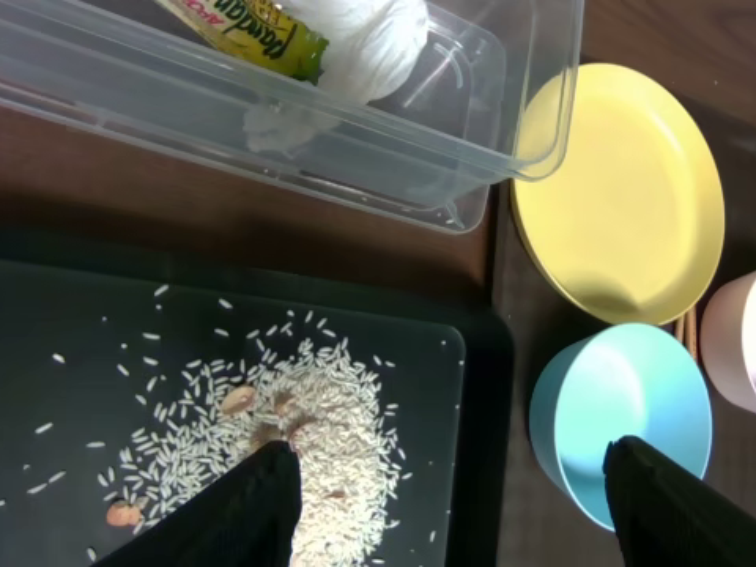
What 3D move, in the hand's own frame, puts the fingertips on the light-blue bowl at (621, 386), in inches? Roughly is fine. Right: 4 inches, down: 5 inches, forward: 8 inches
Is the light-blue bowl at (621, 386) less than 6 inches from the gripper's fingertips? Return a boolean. False
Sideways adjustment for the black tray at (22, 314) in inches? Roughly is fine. Left: 7 inches
